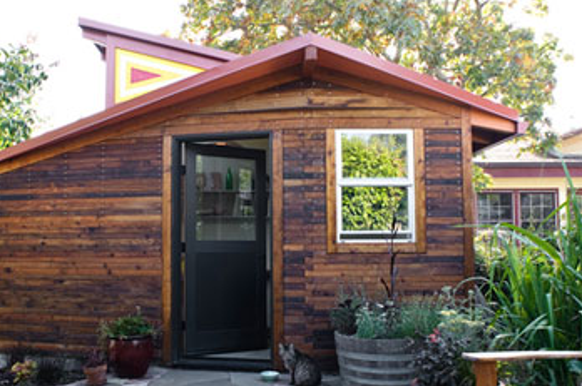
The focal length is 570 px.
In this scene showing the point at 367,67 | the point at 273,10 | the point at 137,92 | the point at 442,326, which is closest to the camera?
the point at 442,326

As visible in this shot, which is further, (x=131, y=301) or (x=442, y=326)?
(x=131, y=301)

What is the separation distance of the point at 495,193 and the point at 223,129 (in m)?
10.5

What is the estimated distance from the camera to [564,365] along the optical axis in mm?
3654

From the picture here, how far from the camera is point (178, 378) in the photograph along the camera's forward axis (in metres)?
5.02

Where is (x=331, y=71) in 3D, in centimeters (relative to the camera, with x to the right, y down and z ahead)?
(37, -114, 544)

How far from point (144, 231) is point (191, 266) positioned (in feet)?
1.90

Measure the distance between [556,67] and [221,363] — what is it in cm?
953

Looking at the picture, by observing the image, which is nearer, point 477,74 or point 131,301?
point 131,301

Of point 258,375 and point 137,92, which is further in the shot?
point 137,92

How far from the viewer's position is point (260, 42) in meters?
11.9

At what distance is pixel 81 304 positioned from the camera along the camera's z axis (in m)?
5.60

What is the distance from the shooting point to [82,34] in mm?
8237

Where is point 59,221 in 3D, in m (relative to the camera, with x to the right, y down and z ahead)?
(-2.39, 0.29, 5.74)

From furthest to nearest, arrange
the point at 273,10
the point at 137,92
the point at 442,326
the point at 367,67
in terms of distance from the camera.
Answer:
the point at 273,10
the point at 137,92
the point at 367,67
the point at 442,326

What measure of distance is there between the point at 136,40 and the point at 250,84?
3360mm

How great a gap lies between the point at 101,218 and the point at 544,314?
403cm

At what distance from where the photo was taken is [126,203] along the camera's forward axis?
18.3 ft

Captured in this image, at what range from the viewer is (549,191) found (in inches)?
560

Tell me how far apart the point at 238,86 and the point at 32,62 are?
197cm

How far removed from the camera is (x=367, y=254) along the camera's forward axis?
529cm

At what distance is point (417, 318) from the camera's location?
450cm

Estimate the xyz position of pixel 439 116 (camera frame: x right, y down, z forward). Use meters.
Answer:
(1.35, -0.70, 5.42)
